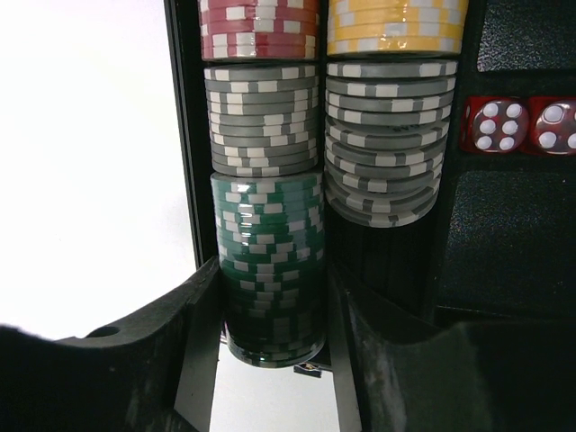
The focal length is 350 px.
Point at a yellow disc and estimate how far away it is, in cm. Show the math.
Position in the image: (407, 44)
Endpoints: (327, 46), (460, 45)
Size in pixels = sqrt((460 - 327)**2 + (46 - 45)**2) = 133 px
Actual size ~ 3.7 cm
Depth = focal length * actual size / size in pixels = 350 * 3.7 / 133 = 9.7 cm
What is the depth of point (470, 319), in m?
0.151
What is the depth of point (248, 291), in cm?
12.4
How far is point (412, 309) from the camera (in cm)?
15.6
